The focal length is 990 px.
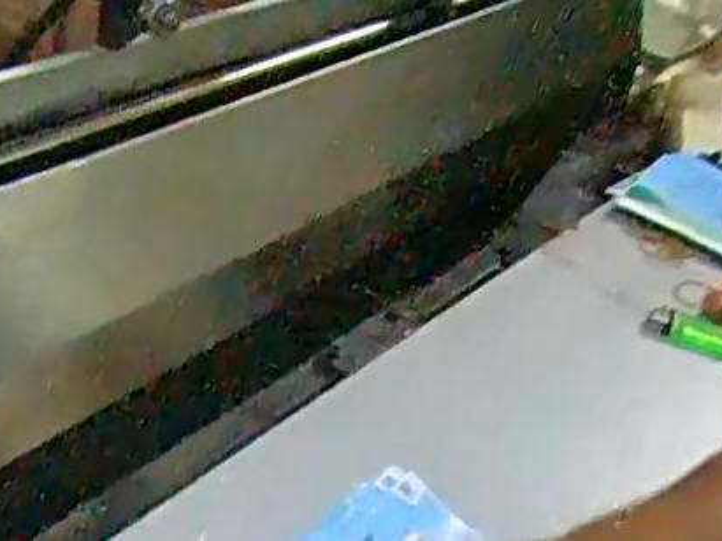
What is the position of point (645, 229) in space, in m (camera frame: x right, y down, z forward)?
(0.247, -0.036, 0.860)

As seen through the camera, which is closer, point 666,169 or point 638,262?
point 638,262

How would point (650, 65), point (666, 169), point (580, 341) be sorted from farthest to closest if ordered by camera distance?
point (650, 65)
point (666, 169)
point (580, 341)

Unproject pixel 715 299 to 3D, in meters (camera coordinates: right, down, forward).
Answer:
(0.276, 0.023, 0.772)

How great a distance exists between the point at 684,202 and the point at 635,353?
0.208 metres

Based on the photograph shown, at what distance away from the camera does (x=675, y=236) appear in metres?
0.858

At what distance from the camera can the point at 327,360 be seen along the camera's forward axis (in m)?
0.924

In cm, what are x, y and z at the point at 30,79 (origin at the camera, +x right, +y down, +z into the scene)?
(-19.1, -11.0, 56.9)

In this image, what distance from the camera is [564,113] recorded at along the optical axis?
1.649 meters

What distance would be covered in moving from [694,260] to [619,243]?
0.064 meters

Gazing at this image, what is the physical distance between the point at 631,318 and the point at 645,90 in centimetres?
91.5

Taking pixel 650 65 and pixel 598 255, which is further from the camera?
pixel 650 65

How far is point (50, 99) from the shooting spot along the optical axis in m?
0.590

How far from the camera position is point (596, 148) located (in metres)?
1.795

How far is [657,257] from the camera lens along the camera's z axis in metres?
0.842

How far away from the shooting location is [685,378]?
0.728m

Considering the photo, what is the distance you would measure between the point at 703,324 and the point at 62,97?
49.3 centimetres

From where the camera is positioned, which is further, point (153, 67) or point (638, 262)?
point (638, 262)

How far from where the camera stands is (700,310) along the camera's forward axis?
0.769m

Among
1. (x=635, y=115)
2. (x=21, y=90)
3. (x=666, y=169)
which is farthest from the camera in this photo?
(x=635, y=115)

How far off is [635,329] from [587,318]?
0.119 ft

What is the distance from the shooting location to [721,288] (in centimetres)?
77.6

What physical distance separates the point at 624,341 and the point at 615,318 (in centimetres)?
2.3
